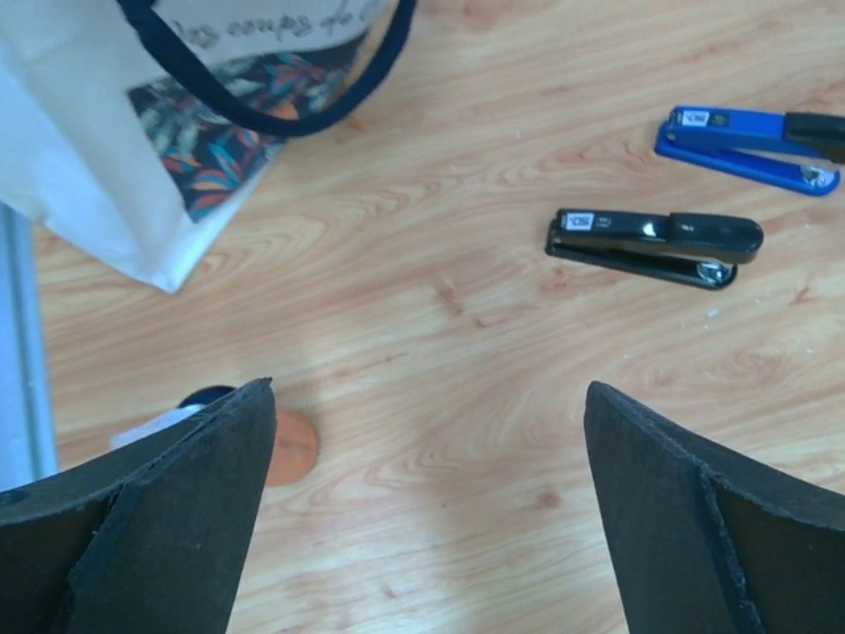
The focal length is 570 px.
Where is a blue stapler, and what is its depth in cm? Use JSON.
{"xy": [709, 138], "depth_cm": 45.9}
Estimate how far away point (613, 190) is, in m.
0.483
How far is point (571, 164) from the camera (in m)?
0.490
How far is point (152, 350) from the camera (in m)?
0.452
